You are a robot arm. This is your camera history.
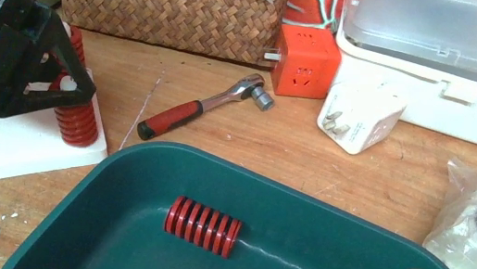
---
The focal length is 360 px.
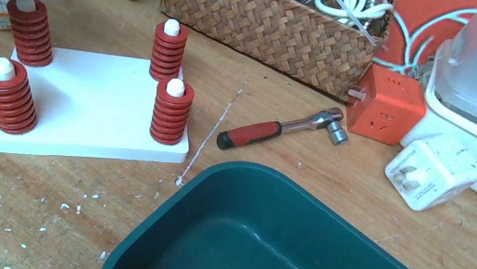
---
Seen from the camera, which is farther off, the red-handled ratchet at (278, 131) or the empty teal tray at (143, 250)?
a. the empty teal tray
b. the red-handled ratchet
b.
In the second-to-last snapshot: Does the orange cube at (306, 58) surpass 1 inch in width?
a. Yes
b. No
a.
